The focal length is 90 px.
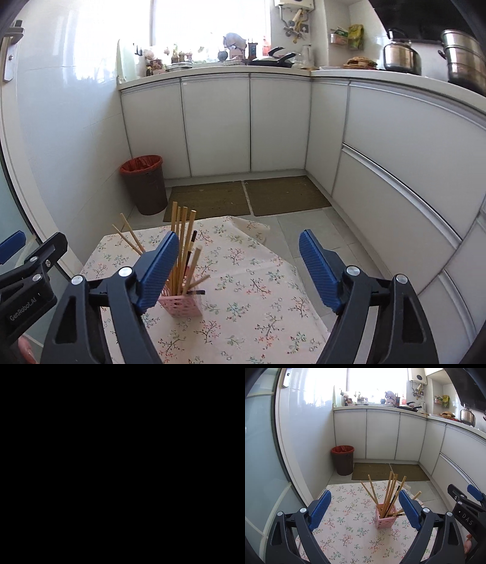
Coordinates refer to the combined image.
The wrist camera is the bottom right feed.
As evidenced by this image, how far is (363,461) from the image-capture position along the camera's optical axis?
131.0 centimetres

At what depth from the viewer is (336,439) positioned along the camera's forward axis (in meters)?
1.130

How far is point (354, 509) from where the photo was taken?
1.372 feet

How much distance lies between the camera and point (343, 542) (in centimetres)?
26.9

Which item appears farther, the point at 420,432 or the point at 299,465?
the point at 420,432

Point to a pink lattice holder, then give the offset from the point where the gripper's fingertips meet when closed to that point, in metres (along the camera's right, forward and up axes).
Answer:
(386,520), offset (0.075, 0.161, -0.161)

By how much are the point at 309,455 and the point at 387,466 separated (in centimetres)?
99.2

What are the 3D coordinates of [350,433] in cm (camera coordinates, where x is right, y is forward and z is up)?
(-18.7, 108.5, 40.9)

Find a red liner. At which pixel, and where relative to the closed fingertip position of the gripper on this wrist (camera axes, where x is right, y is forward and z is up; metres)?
(343, 449), offset (-0.279, 0.985, 0.252)

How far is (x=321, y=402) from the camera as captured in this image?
2.049ft

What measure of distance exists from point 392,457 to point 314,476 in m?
0.994

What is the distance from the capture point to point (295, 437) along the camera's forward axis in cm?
41.3

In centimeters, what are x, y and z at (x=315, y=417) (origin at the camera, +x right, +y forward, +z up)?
(-40.5, 59.2, 39.6)

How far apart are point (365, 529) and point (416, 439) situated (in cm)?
120.1

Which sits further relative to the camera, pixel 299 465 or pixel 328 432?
pixel 328 432

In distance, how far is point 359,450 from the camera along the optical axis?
120.4 centimetres

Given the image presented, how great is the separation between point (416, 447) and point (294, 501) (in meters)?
1.403

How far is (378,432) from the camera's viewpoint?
107.1 cm

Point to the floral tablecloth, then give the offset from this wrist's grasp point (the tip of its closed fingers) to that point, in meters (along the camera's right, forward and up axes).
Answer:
(350, 534), offset (-0.061, 0.176, -0.243)

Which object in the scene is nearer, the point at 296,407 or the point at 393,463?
the point at 296,407
